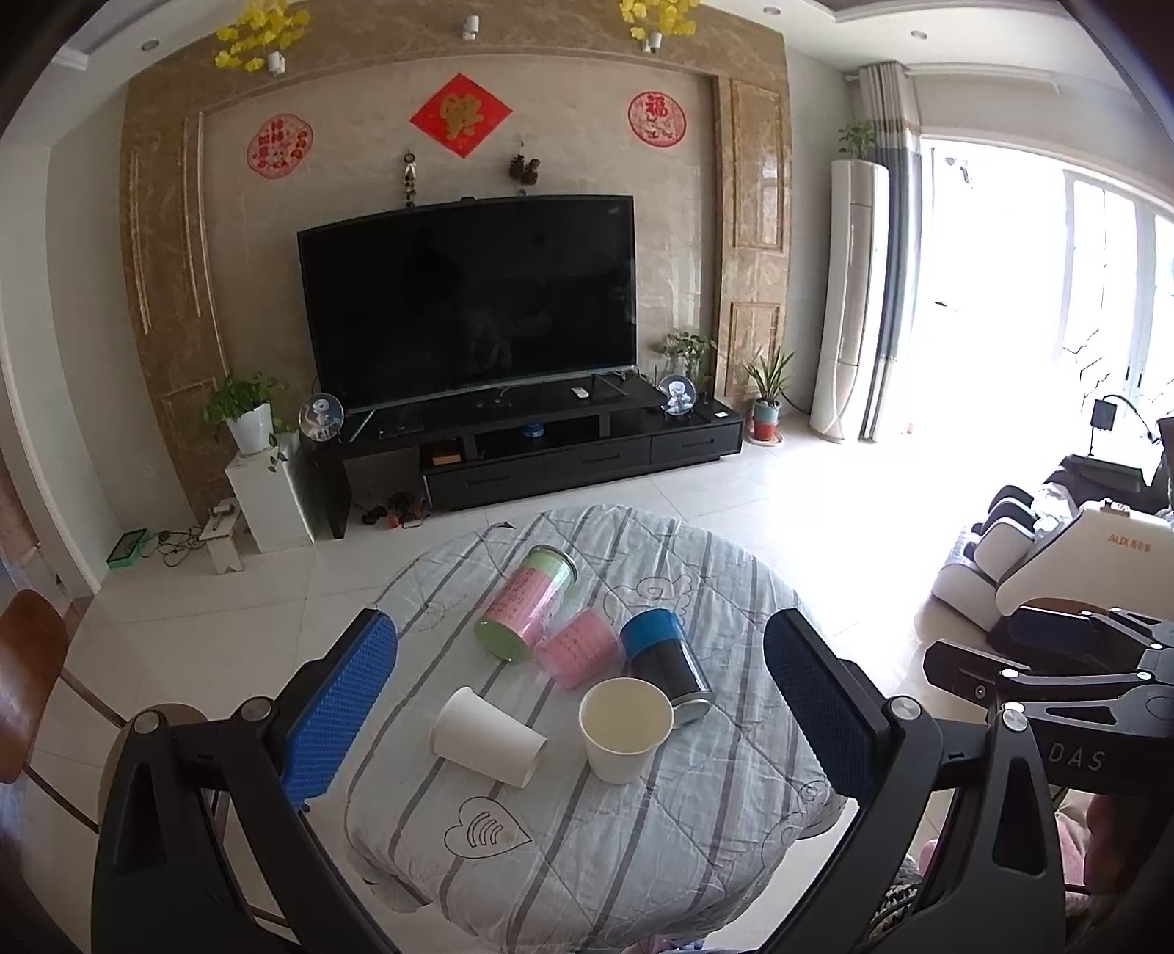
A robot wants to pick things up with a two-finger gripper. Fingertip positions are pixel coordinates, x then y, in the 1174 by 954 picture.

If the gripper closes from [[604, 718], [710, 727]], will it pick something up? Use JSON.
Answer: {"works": false, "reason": "finger_hits_object"}

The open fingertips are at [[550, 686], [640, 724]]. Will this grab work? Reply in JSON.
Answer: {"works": false, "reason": "finger_hits_object"}

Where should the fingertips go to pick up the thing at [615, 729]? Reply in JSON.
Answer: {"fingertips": [[569, 727], [678, 738]]}

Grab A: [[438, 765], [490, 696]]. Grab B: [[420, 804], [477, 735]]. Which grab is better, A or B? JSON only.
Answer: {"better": "A", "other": "finger_hits_object"}

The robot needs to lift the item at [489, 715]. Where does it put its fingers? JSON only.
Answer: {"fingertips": [[448, 771], [502, 701]]}

